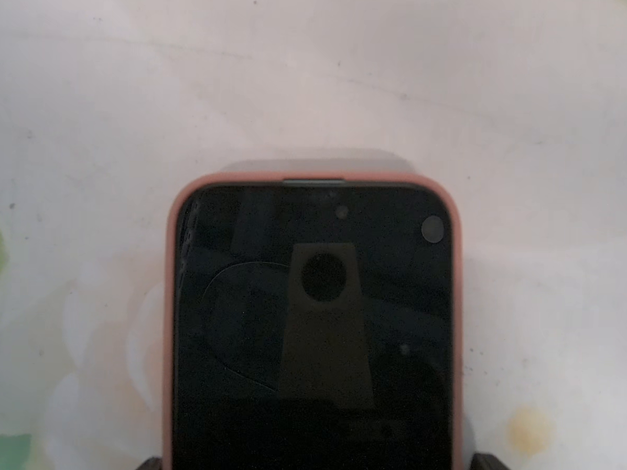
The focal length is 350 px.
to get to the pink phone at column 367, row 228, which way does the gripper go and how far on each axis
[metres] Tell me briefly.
The fingertips need to go 0.012 meters to the right, 0.056 meters up and 0.018 meters forward.
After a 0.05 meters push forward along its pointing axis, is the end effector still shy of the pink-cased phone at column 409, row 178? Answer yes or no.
No
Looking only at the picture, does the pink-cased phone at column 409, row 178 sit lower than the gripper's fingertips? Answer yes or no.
No.
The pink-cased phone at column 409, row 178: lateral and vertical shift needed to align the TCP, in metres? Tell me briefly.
Translate 0.024 meters to the right and 0.064 meters up.
